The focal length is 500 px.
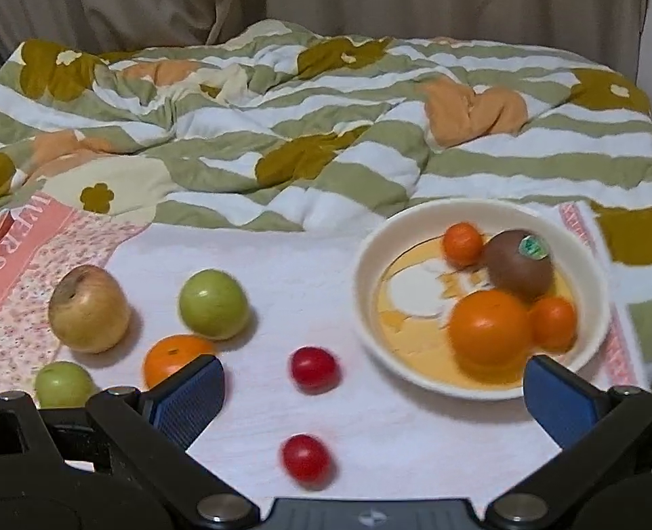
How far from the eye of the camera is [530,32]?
1.296 metres

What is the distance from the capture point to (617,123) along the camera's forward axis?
851mm

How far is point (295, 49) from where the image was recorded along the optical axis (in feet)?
3.969

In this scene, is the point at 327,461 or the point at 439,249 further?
the point at 439,249

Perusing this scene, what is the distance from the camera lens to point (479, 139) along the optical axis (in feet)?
2.906

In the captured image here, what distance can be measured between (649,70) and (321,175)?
0.983 m

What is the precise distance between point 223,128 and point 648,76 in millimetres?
1084

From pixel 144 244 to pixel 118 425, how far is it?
0.449m

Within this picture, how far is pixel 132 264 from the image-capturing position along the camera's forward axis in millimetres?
472

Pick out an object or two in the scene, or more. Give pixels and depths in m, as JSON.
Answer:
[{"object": "yellowish apple", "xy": [89, 308], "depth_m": 0.363}, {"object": "white cloth", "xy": [430, 434], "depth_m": 0.318}, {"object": "kiwi", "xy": [518, 263], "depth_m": 0.362}, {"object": "bowl", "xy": [371, 258], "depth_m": 0.405}]

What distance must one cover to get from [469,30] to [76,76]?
1.079 metres

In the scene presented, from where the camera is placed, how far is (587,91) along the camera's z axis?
0.953 m

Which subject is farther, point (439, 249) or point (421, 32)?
point (421, 32)

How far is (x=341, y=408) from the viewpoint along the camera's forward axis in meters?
0.343

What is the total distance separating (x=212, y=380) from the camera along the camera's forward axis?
12.4cm

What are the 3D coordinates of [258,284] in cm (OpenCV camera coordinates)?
(-5.8, 1.7, 43.5)

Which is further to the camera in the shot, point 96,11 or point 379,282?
point 96,11

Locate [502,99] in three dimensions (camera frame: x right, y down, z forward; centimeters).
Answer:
(33.9, -32.0, 90.5)
